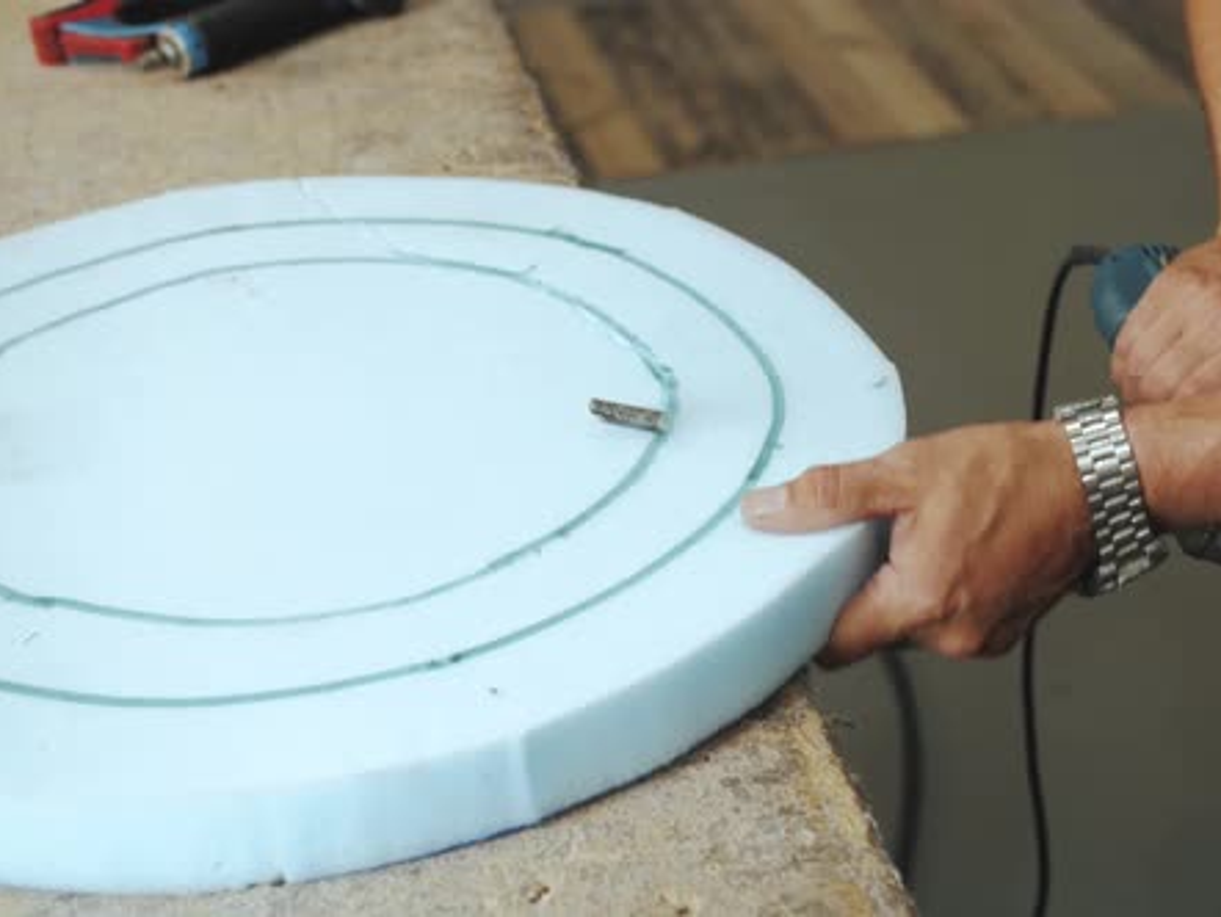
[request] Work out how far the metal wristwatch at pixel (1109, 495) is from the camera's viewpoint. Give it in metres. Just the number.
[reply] 0.882
